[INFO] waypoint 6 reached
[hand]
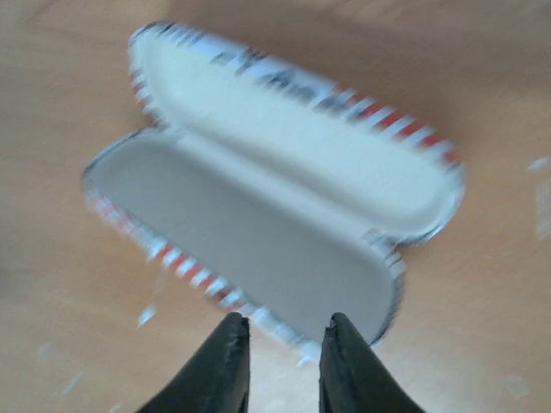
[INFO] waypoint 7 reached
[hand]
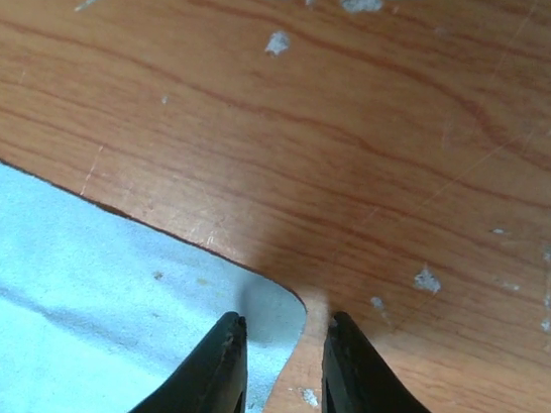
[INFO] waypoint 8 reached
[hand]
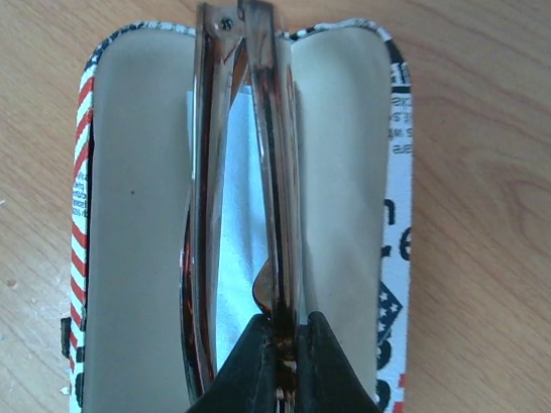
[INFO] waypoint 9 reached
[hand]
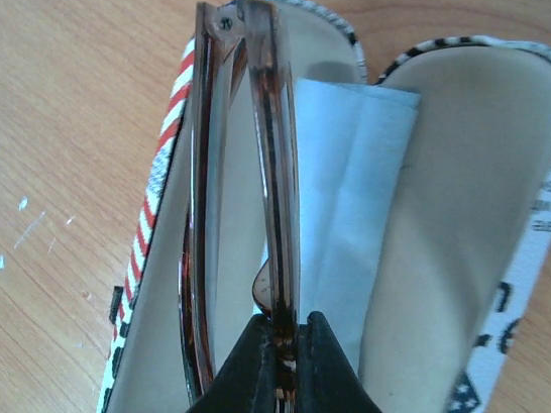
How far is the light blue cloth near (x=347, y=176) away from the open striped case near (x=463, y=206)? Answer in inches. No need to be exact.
about 1 inch
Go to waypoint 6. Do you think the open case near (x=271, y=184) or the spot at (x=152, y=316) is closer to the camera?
the open case near (x=271, y=184)
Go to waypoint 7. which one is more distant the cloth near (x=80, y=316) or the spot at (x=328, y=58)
the cloth near (x=80, y=316)
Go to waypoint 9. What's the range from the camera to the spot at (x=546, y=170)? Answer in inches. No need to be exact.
about 3 inches
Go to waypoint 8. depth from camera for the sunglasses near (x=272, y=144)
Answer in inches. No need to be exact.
about 4 inches
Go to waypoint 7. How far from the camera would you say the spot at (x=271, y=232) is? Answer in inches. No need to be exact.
about 4 inches
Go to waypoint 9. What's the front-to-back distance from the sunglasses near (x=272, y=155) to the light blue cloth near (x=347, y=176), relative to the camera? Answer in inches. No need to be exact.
about 1 inch
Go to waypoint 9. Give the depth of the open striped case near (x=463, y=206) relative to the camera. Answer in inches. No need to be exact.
about 4 inches
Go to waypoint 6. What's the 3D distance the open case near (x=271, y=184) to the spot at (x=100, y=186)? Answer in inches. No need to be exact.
about 3 inches
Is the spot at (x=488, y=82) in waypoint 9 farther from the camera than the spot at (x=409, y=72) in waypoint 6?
no
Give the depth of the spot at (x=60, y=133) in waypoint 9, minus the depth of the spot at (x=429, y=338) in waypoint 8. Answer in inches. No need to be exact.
1 inch
